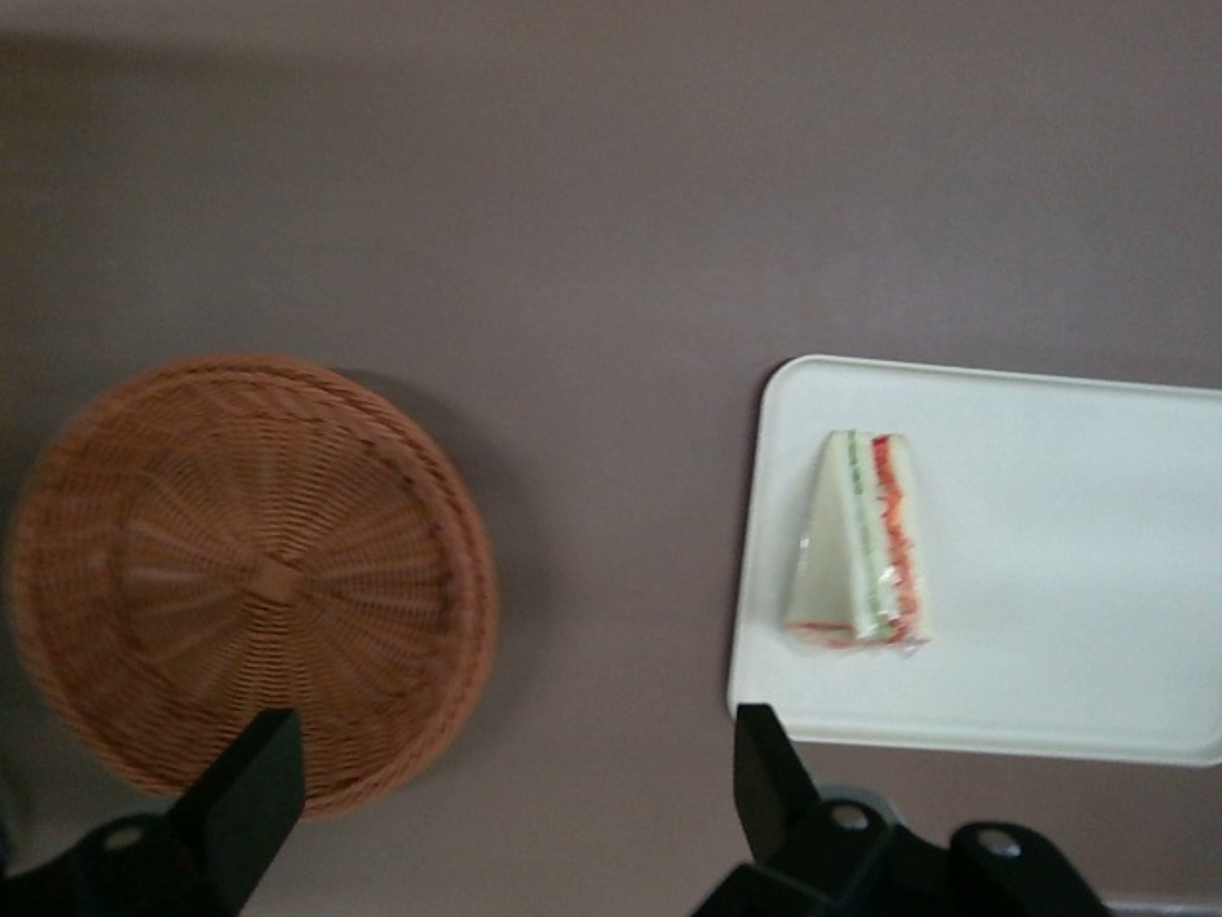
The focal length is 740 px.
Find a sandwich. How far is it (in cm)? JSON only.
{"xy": [862, 545], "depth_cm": 49.1}
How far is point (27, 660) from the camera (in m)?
0.448
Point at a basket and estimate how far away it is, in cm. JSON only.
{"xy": [251, 574], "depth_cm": 48.8}
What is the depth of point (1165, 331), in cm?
48.7
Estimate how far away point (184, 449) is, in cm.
47.1
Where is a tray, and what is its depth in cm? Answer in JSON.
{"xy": [1068, 574], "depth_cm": 50.7}
